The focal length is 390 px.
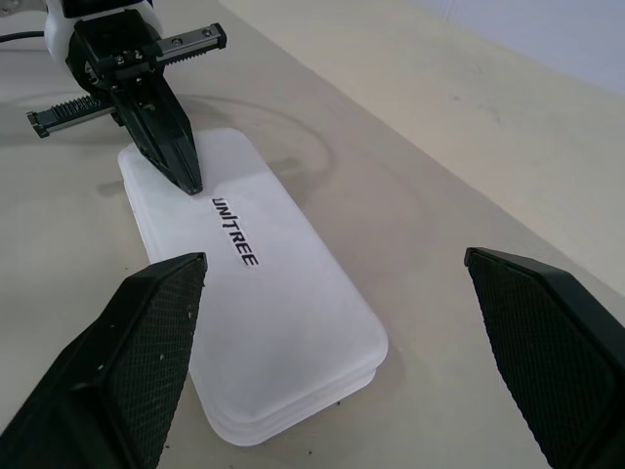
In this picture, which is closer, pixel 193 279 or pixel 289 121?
pixel 193 279

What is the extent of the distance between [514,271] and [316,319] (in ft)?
0.386

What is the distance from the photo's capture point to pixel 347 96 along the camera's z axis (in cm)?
38.3

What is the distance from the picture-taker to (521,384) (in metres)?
0.077

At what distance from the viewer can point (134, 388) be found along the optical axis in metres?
0.062

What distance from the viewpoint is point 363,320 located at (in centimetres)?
19.0

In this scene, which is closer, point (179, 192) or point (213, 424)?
point (213, 424)

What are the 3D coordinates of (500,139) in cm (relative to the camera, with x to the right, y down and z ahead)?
(19.1, -9.4, 37.9)

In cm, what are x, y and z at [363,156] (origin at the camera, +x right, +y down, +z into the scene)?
(4.5, -6.2, 30.8)

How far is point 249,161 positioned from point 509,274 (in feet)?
0.649

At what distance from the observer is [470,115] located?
0.402 meters

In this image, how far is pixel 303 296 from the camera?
19.2 centimetres

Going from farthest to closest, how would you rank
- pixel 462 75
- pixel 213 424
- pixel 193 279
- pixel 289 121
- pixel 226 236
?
pixel 462 75, pixel 289 121, pixel 226 236, pixel 213 424, pixel 193 279

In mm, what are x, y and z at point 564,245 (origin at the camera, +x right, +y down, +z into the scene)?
(185, 8, 274)

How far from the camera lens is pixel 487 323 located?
0.092 m

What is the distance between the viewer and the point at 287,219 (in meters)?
0.223

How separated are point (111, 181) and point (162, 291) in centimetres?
21.5

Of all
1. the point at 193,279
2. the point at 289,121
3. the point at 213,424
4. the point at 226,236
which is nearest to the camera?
the point at 193,279

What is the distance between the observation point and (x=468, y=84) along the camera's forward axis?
1.505ft

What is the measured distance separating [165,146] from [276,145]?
102 mm

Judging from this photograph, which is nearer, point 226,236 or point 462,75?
point 226,236

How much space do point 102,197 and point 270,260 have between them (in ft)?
0.415

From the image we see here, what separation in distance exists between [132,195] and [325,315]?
0.435 ft
